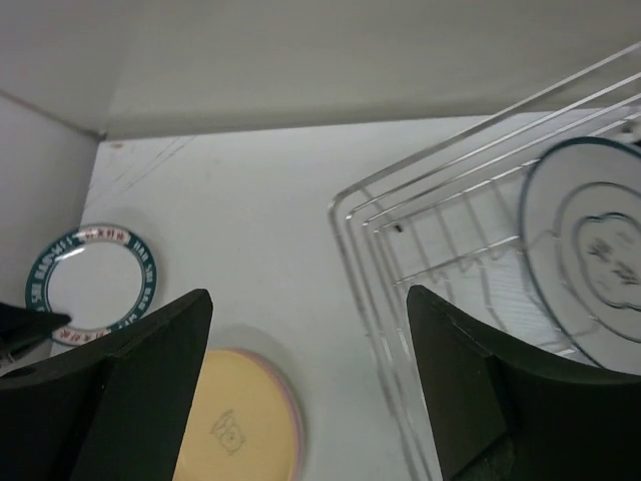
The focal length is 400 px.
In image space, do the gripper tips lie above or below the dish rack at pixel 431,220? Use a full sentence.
In the photo, the gripper tips are below the dish rack at pixel 431,220.
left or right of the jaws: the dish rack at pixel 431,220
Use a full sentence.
Relative to the gripper, the dish rack at pixel 431,220 is on the right.
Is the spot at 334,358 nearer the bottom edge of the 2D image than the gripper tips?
Yes.
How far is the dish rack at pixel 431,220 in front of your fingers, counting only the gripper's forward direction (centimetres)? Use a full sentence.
Looking down the gripper's axis, the fingertips are behind the dish rack at pixel 431,220 by 21.5 centimeters.
